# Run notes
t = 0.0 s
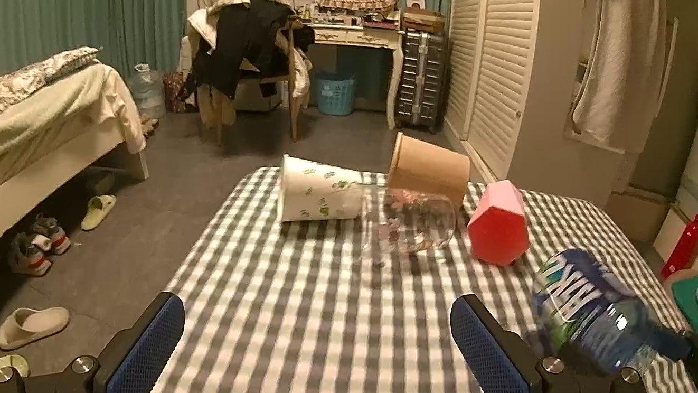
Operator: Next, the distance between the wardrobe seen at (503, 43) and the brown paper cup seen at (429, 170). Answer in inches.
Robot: 53.2 inches
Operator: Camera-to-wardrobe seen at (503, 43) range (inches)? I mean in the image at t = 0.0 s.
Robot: 46.9 inches
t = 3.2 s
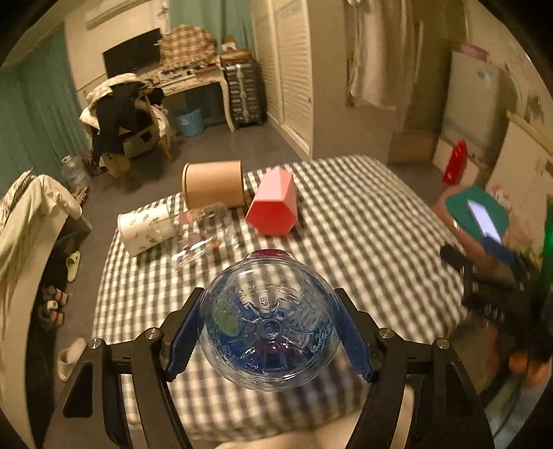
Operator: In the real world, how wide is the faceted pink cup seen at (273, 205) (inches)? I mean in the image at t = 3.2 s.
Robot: 2.3 inches
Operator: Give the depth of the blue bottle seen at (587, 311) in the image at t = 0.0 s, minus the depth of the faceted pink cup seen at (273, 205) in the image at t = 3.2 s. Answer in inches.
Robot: -4.8 inches
